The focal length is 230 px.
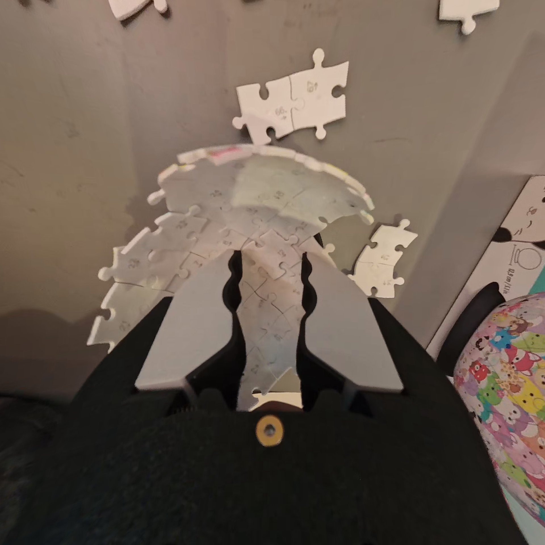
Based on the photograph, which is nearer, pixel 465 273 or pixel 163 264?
pixel 163 264

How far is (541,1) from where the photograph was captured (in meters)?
0.115

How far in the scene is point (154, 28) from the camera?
109 mm

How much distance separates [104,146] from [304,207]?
0.115 m

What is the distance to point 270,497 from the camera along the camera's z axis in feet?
0.133

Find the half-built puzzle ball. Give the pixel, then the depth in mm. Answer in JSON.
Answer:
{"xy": [251, 212], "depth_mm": 120}

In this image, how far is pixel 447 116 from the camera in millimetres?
133

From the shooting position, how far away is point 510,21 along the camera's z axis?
0.386ft

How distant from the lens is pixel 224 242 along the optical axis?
0.441 feet

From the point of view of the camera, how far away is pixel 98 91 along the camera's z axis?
0.381 feet

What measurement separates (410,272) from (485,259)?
0.052 metres

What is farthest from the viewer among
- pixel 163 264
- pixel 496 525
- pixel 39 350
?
pixel 39 350

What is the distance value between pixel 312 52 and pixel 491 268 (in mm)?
178

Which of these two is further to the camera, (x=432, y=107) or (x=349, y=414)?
(x=432, y=107)

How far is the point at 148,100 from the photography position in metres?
0.119

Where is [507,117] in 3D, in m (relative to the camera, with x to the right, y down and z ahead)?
(0.139, -0.091, 0.135)

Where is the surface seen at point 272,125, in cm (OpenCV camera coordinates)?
(0.0, -8.0, 12.5)

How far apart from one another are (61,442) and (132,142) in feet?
0.446
